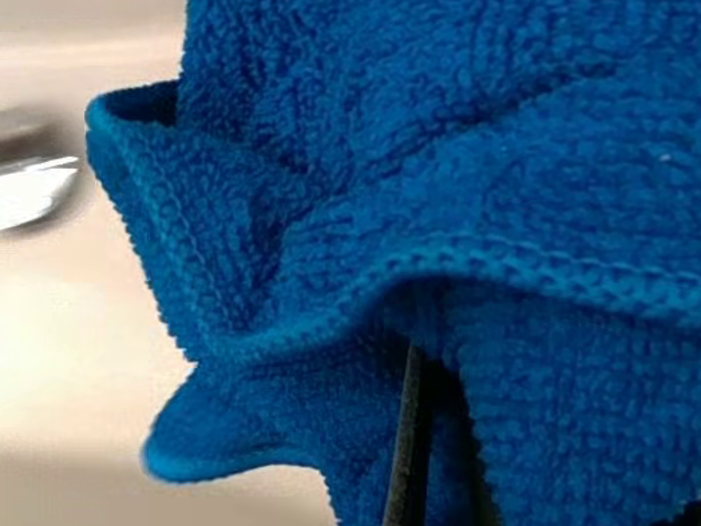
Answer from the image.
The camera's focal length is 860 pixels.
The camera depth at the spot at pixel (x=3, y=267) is 52.7 cm.
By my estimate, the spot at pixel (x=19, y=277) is 52.2 cm from the camera.
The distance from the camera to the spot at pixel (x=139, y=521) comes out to 43.9 cm.
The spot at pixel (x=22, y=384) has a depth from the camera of 50.6 cm.
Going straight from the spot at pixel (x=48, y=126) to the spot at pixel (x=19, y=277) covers 8.9 cm.
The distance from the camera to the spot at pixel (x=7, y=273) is 52.5 cm.
